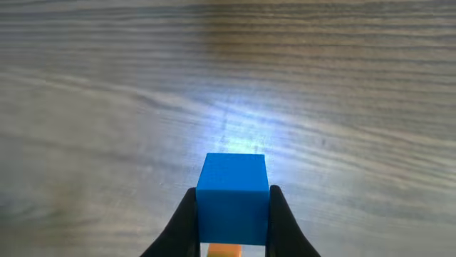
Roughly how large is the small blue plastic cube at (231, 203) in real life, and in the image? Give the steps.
Real span ≈ 3.5 cm
Opposite edges: (231, 242), (233, 154)
Span in the image = √((233 - 231)² + (242 - 154)²) = 88 px
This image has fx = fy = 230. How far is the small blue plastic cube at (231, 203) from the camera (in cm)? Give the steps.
Depth = focal length × real span / span in the image = 230 × 3.5 / 88 = 9.1 cm
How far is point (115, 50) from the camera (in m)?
0.225
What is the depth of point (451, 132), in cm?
22.3
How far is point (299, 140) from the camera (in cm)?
23.3
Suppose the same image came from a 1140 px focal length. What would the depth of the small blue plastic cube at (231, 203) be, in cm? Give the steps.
Depth = focal length × real span / span in the image = 1140 × 3.5 / 88 = 45.3 cm
